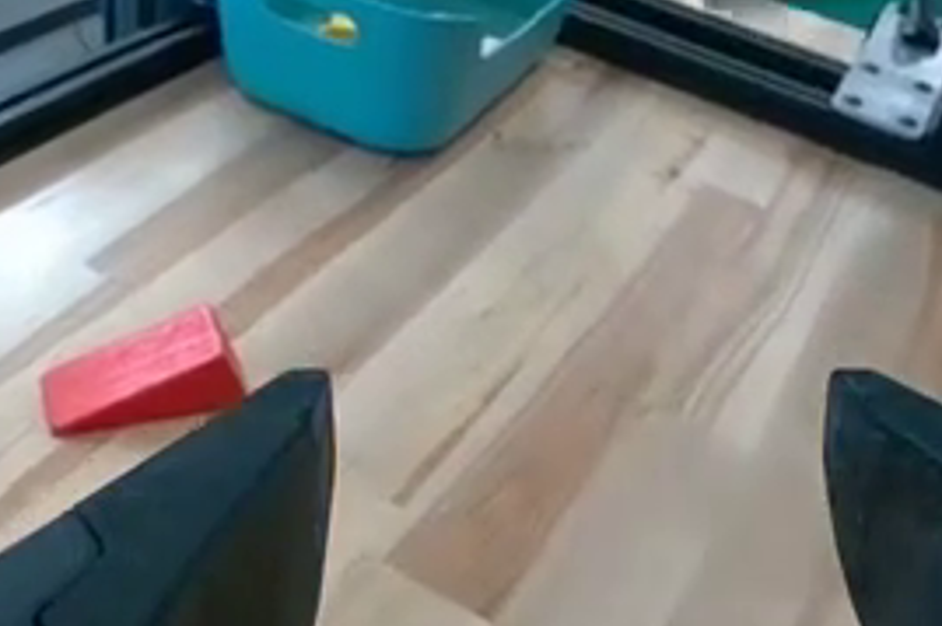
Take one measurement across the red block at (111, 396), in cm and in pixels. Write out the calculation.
Actual span ≈ 6.2 cm
Endpoints: (47, 422), (229, 350)
Span in pixels = sqrt((229 - 47)^2 + (422 - 350)^2) = 196 px
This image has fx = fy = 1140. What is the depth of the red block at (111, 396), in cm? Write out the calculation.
Depth = focal length * actual span / span in pixels = 1140 * 6.2 / 196 = 36.1 cm
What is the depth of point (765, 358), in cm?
45.5
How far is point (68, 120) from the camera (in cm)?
50.3
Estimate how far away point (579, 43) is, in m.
0.66
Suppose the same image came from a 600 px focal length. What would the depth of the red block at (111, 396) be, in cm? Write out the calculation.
Depth = focal length * actual span / span in pixels = 600 * 6.2 / 196 = 19.0 cm
